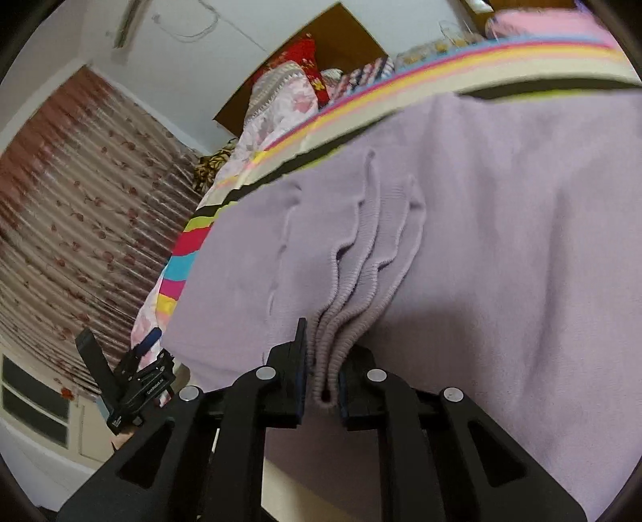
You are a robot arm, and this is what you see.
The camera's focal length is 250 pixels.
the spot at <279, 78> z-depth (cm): 102.4
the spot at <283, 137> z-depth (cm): 49.3
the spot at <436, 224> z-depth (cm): 12.5
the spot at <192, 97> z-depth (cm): 154.6
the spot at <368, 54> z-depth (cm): 104.1
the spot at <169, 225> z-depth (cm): 180.7
